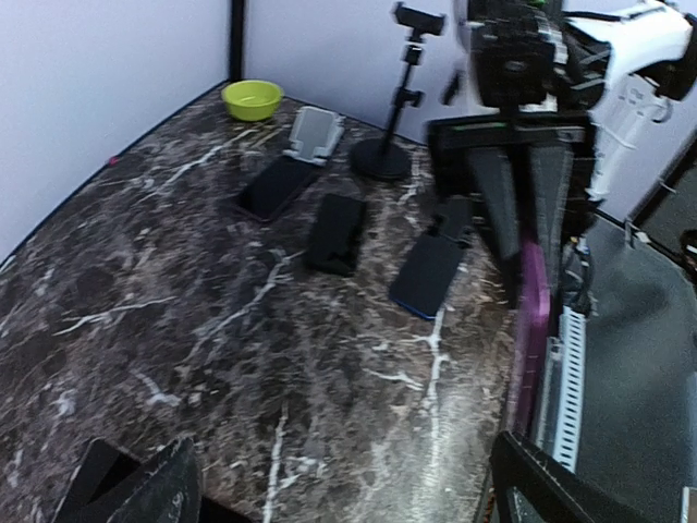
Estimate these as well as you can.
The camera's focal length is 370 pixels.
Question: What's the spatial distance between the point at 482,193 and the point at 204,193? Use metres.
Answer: 0.471 m.

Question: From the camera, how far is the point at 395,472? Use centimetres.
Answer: 34.6 cm.

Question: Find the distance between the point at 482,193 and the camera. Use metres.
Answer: 0.172 m.

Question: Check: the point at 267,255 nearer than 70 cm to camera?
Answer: Yes.

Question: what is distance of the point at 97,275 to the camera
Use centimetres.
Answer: 42.6 cm.

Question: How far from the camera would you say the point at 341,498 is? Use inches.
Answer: 12.7 in.

